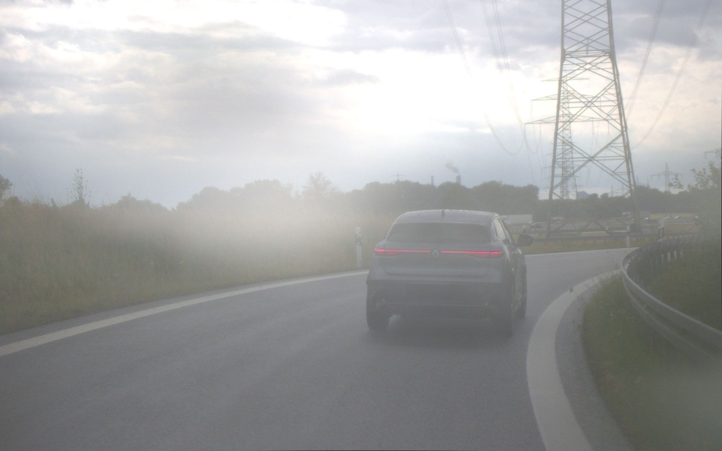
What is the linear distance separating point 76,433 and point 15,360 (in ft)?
12.5

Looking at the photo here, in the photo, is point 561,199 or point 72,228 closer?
point 561,199

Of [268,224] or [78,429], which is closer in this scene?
[78,429]

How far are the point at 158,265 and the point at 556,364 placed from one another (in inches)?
747

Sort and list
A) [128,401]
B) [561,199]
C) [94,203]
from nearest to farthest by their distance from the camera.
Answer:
1. [128,401]
2. [561,199]
3. [94,203]

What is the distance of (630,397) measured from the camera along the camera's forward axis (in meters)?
10.1

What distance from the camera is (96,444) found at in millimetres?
8050

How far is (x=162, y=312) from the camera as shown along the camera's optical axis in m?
17.7

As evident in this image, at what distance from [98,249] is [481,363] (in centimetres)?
1756

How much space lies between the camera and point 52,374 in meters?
11.3

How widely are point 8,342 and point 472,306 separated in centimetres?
504

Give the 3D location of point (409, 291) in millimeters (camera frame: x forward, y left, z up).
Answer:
(14451, -569, -781)

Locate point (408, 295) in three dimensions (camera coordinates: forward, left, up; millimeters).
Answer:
(14449, -561, -836)

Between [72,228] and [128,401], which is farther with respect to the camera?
[72,228]

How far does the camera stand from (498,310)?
14291 millimetres

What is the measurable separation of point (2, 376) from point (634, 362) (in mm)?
5666

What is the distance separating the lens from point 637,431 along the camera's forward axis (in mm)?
9212

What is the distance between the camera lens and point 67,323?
53.8 feet

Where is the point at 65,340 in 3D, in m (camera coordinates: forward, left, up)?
(13.82, 3.14, -1.28)

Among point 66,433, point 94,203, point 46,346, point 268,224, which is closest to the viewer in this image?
point 66,433

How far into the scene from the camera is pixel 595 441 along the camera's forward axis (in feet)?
28.6

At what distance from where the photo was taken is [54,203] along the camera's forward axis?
108ft

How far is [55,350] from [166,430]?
4.60 metres
